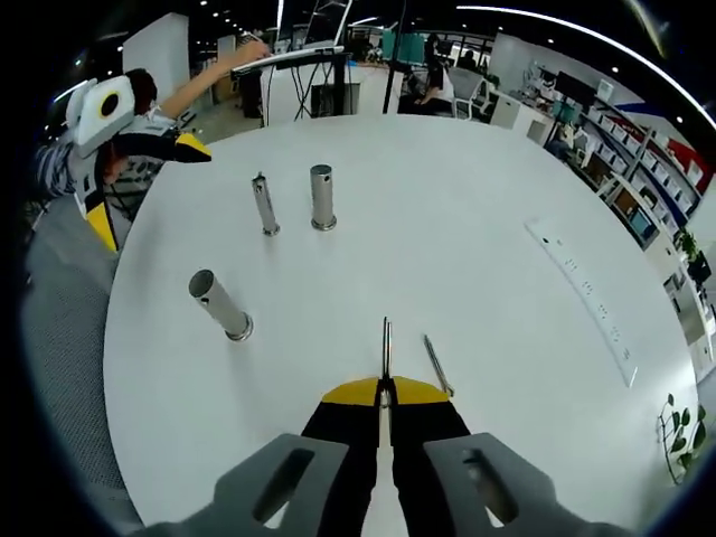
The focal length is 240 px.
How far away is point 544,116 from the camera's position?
2192mm

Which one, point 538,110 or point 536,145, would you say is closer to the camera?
point 536,145

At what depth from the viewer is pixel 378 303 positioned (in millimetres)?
193

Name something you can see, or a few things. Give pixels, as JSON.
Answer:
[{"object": "cotter pin", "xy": [385, 342]}]

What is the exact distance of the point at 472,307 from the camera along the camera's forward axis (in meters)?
0.20

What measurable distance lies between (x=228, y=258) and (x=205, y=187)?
0.17 m

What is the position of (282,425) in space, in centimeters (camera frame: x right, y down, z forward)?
(-6.1, 10.3, 12.8)

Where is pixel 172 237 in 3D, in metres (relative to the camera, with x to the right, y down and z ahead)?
(-0.245, -0.044, 0.213)

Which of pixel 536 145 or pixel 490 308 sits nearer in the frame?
pixel 490 308

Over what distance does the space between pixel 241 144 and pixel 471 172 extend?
1.417 ft

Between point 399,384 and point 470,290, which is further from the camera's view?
point 470,290

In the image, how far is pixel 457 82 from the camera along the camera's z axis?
1.67 m

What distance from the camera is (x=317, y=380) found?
151 millimetres

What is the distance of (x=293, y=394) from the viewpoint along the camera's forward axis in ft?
0.47

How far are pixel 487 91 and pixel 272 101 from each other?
2847 millimetres

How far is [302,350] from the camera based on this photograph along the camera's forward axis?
6.42 inches

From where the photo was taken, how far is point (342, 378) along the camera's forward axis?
155 mm

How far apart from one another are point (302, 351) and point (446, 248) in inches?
6.75
